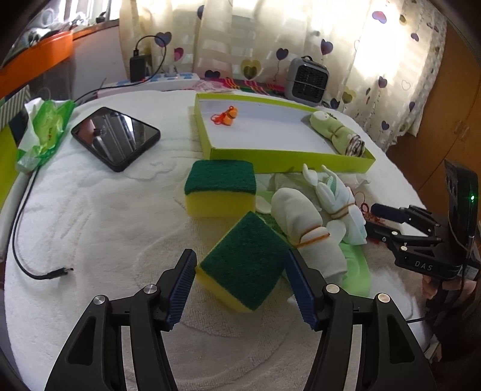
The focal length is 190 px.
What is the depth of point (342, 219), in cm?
16.7
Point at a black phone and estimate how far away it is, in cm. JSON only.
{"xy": [114, 136], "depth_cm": 18.7}
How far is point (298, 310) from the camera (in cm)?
12.5
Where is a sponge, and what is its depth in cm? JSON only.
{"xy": [241, 270], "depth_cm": 10.7}
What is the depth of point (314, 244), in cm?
12.4
